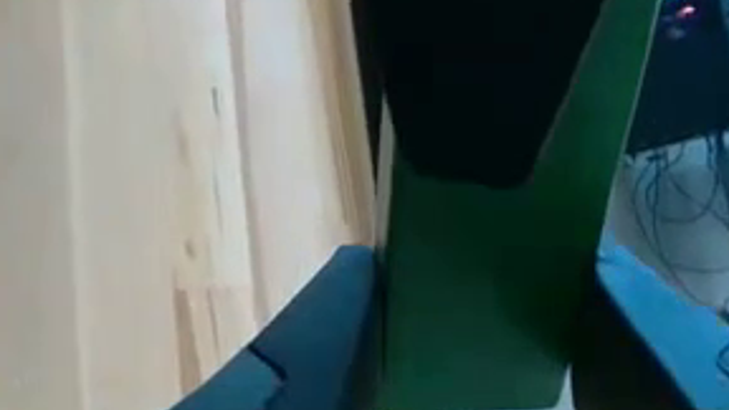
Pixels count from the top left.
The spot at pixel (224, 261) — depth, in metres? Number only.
0.378
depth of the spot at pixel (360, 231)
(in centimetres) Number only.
45.5
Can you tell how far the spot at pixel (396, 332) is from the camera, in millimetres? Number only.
97
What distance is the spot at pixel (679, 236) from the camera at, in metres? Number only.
3.201
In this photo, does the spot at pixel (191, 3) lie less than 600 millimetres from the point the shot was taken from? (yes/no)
yes
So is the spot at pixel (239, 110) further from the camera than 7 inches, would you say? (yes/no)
yes
